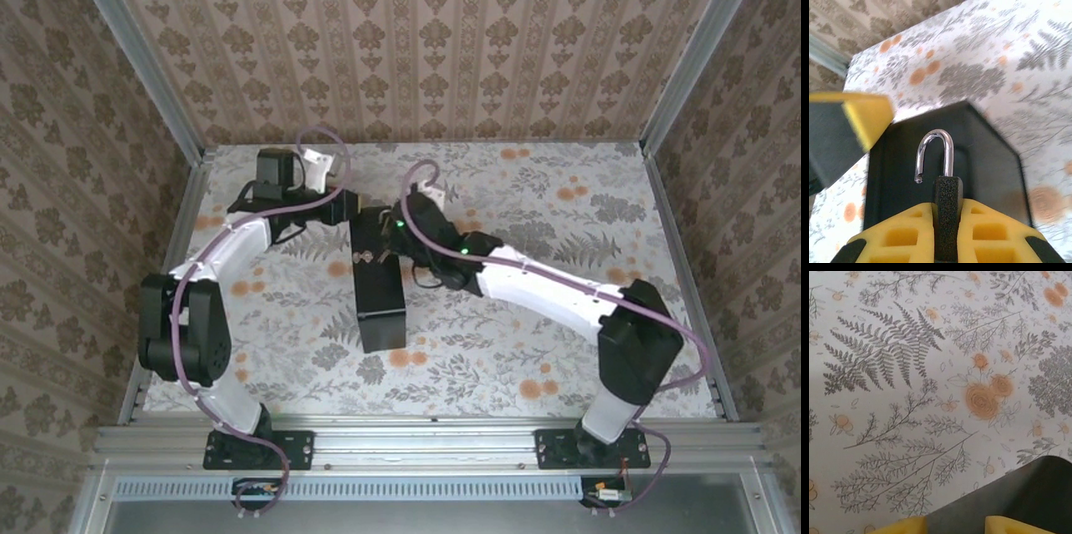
The range from the camera to the box at [1057, 495] is 12.3 centimetres.
A string stretched from the box at [1057, 495] to the point at [900, 394] would measure 21.9 centimetres.
Of the point at [1002, 480] and the point at [859, 484], the shallower in depth is the point at [1002, 480].
